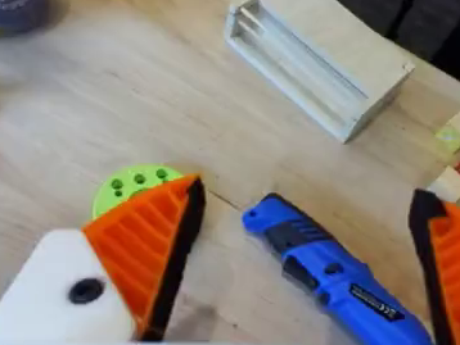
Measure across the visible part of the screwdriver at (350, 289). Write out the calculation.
Physical size ≈ 5.2 cm
Edges: (327, 313), (370, 269)
Apparent size = √((370 − 327)² + (313 − 269)²) = 62 px
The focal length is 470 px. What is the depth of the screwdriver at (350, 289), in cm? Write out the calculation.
Depth = focal length × physical size ÷ apparent size = 470 × 5.2 ÷ 62 = 39.4 cm
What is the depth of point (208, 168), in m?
0.453
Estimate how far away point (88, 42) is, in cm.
48.6
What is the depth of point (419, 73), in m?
0.595
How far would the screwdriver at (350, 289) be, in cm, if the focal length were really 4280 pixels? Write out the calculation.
Depth = focal length × physical size ÷ apparent size = 4280 × 5.2 ÷ 62 = 359.0 cm
